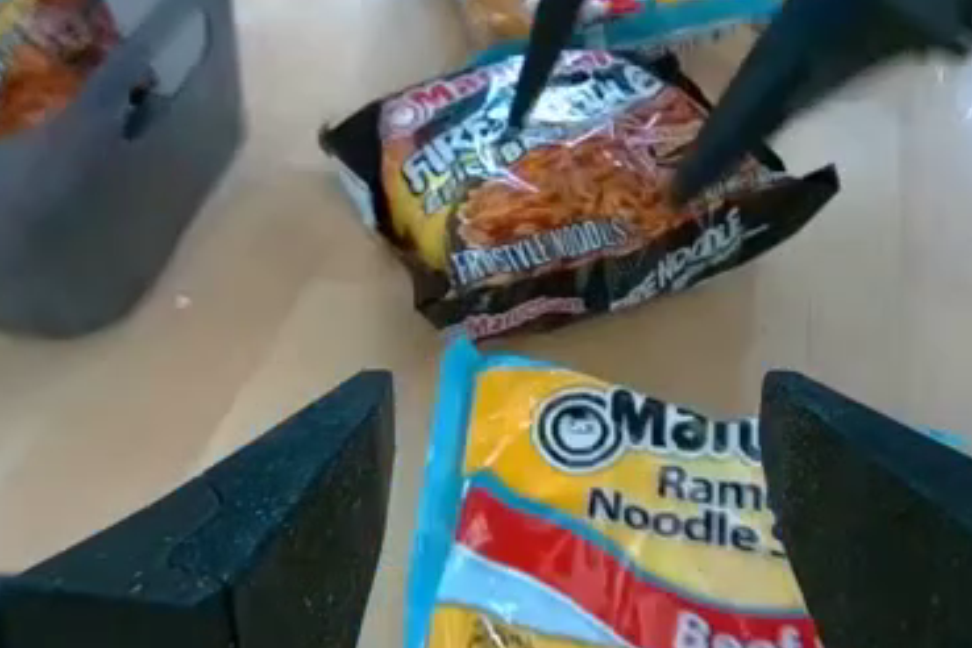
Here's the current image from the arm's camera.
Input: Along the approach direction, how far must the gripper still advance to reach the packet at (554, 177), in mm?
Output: approximately 156 mm
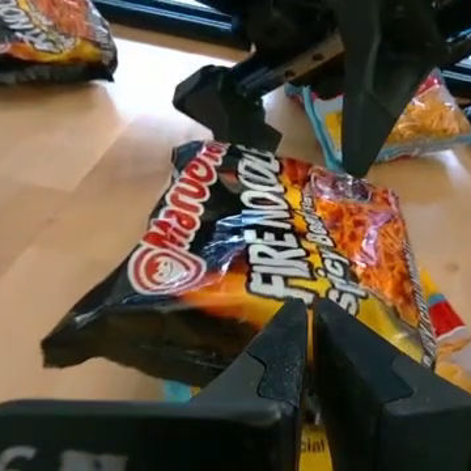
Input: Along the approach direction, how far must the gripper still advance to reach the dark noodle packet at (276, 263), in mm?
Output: approximately 27 mm
